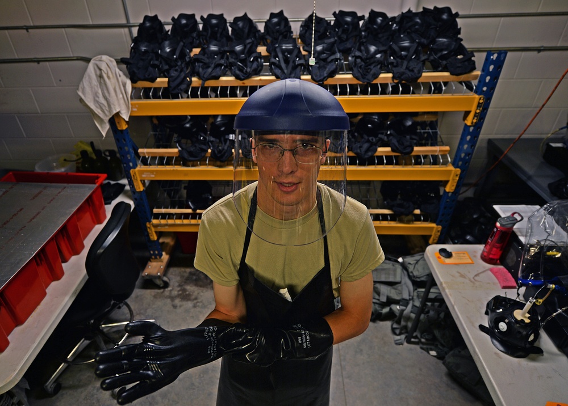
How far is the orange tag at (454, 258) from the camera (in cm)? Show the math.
Edges: (436, 258), (471, 258)
True size ≈ 20.0 cm
Size in the image = 471 - 436 = 35 px
Focal length ≈ 340 px
Depth = focal length · true size / size in the image = 340 · 20.0 / 35 = 194.3 cm
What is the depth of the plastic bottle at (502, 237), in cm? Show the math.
Edges: (515, 211), (487, 263)
True size ≈ 32.3 cm
Size in the image = √((515 - 487)² + (263 - 211)²) = 59 px
Depth = focal length · true size / size in the image = 340 · 32.3 / 59 = 186.1 cm
